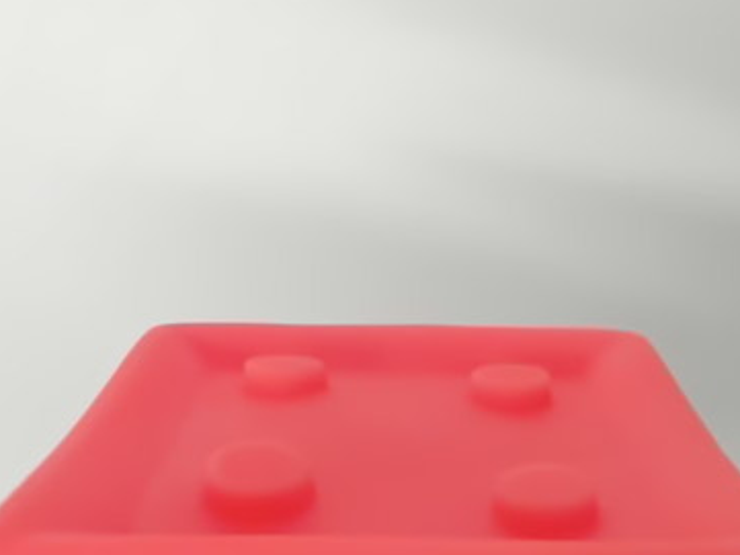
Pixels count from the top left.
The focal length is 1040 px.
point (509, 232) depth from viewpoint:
264 mm.
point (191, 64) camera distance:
258 mm.
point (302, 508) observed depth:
73 mm.
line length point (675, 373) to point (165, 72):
151 mm.
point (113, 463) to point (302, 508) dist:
16 mm.
